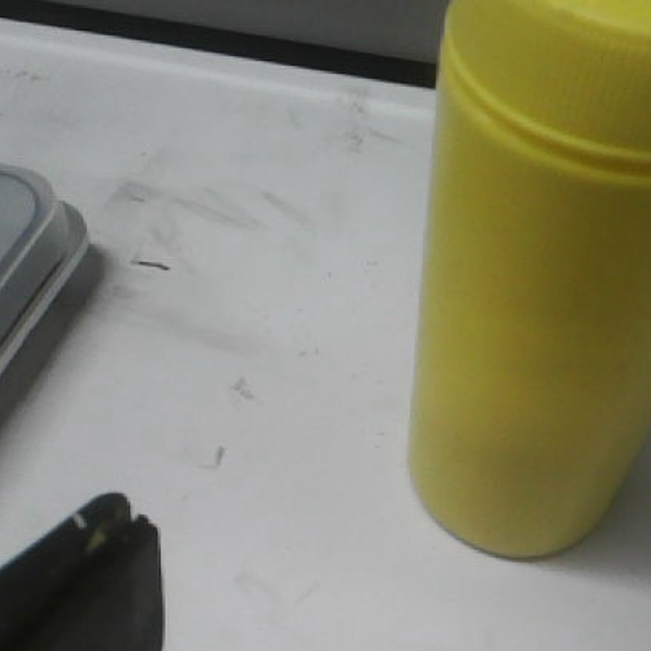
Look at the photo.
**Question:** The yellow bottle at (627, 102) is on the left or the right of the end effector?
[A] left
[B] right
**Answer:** B

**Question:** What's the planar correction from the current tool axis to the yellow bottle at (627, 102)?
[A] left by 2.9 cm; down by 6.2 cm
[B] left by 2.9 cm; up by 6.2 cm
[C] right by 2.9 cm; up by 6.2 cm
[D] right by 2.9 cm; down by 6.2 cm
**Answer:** C

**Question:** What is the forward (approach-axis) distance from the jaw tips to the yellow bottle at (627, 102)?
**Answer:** 1.6 cm.

